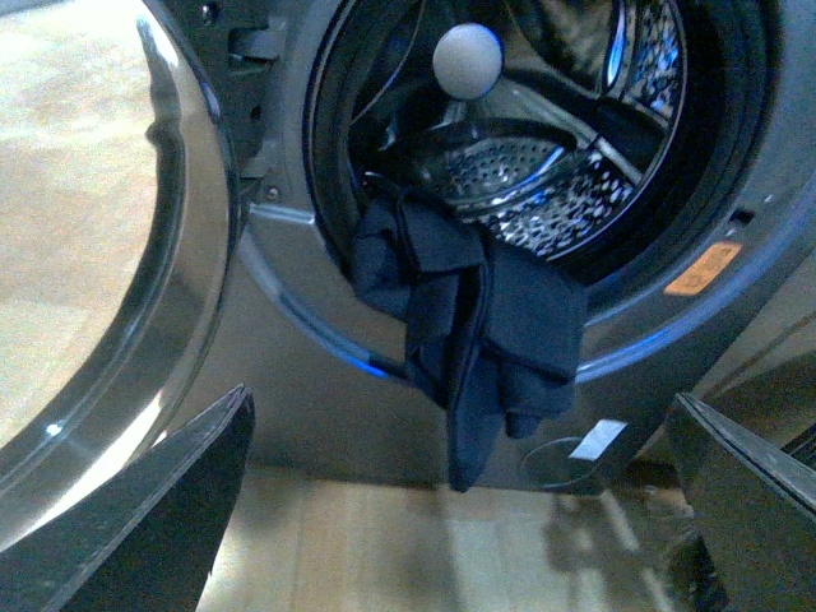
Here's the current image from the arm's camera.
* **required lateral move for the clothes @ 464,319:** right
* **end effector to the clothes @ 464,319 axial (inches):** 11.0
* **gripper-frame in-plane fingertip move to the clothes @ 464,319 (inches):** 1.5 to the right and 5.7 down
